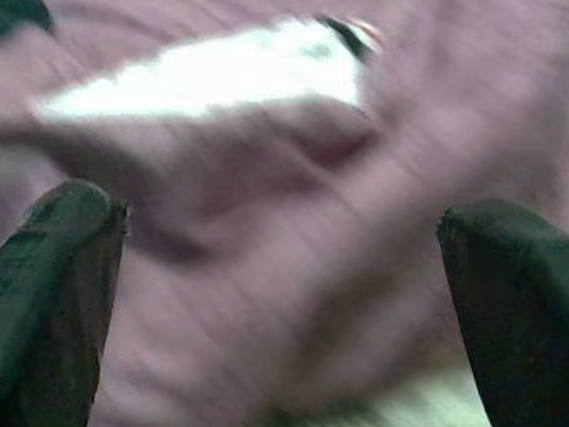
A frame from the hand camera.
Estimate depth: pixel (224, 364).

Approximately 16.7 cm.

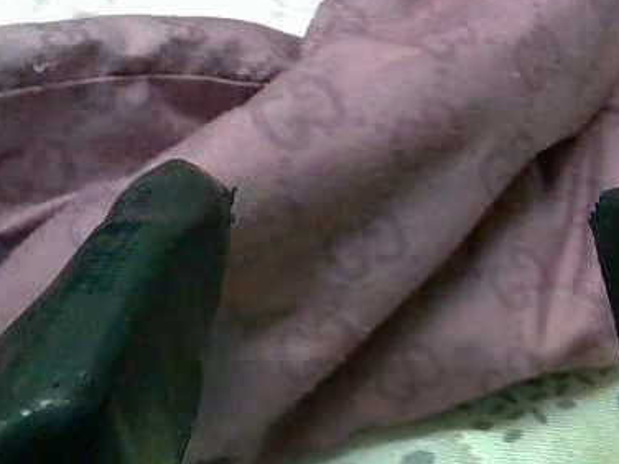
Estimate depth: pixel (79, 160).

Approximately 14.3 cm.

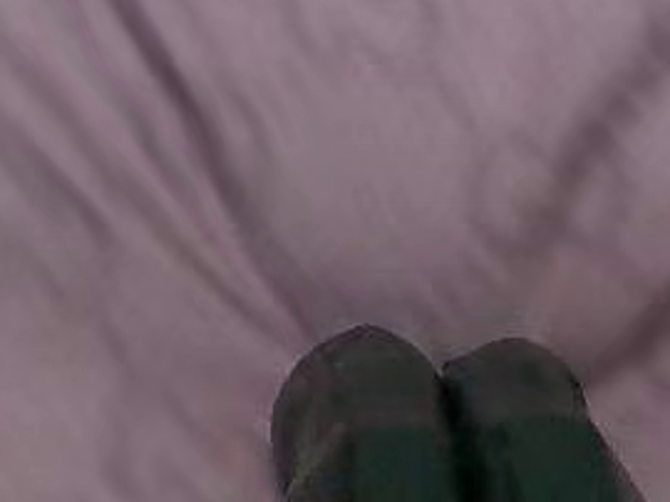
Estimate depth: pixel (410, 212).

Approximately 11.0 cm.

